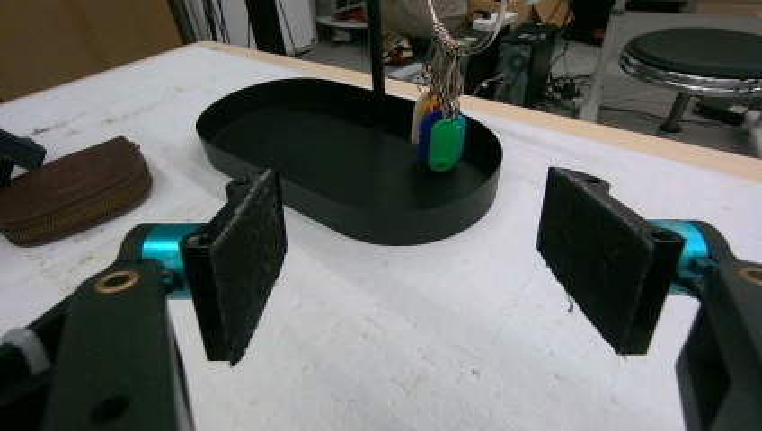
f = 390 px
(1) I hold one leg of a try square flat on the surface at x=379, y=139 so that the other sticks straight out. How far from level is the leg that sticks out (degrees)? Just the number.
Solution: 89
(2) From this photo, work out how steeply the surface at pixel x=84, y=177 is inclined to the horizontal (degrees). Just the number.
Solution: 4
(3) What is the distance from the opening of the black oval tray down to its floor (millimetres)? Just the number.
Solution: 28
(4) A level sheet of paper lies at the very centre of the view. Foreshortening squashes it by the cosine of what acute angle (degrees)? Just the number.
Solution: 50
